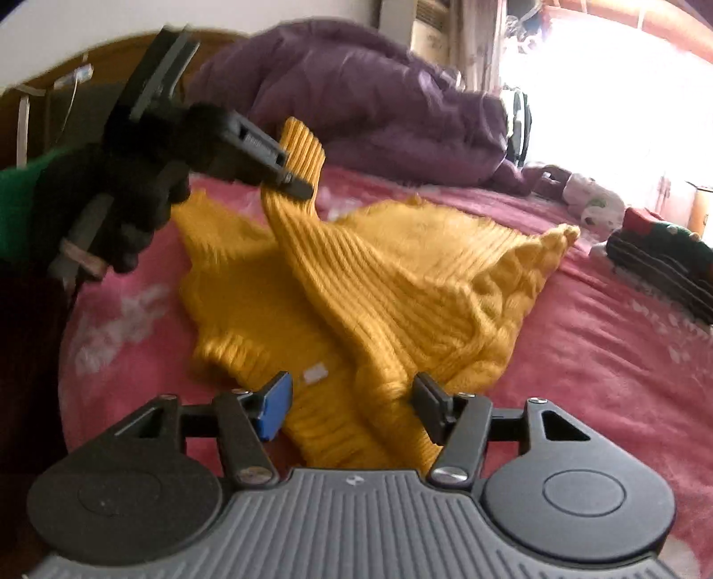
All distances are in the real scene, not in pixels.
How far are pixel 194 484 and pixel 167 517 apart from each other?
1.0 cm

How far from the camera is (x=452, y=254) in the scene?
31.2 cm

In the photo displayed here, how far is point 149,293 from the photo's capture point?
0.832ft

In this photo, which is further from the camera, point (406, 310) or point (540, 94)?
point (540, 94)

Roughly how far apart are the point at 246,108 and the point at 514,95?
8.533 feet

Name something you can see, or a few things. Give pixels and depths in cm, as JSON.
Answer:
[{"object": "yellow ribbed sweater", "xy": [401, 285], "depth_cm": 20.8}, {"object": "pink bedsheet", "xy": [602, 356], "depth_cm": 20.5}, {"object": "purple duvet", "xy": [379, 98], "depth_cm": 69.9}]

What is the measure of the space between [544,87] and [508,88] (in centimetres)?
63.0

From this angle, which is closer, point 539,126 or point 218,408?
point 218,408

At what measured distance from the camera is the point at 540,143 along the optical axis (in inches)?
107.55

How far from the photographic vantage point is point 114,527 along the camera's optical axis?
1.33 inches

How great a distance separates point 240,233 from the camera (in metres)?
0.333

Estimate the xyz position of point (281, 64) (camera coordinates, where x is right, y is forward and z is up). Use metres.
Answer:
(-0.193, 0.728, 0.646)

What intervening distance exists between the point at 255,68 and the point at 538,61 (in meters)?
3.222

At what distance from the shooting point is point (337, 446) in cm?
14.3

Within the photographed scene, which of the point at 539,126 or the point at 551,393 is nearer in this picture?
the point at 551,393

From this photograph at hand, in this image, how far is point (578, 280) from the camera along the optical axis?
315 mm

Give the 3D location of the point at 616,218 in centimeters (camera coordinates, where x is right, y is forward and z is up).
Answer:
(60.4, 56.1, 18.6)

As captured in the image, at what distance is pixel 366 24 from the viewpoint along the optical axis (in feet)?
5.558
